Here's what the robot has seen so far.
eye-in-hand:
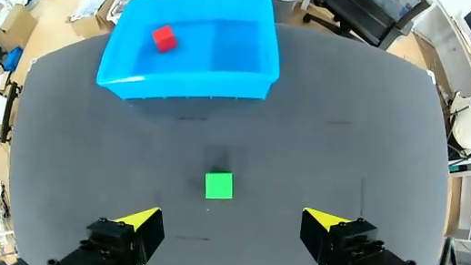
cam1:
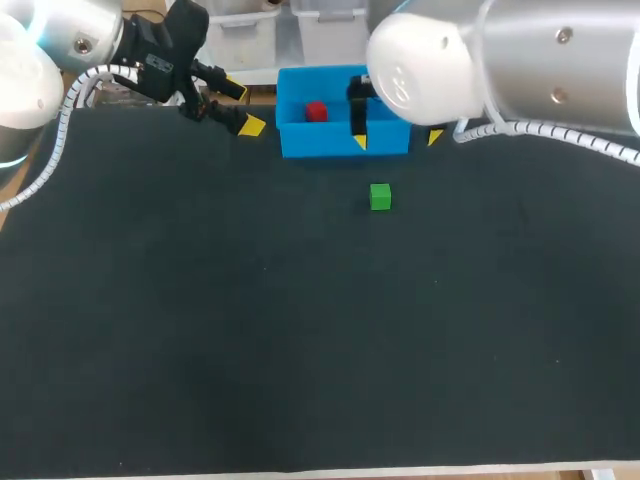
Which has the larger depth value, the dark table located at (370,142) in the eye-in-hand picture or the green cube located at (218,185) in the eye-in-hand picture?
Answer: The dark table.
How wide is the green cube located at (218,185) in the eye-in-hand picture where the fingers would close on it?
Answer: 0.032 m.
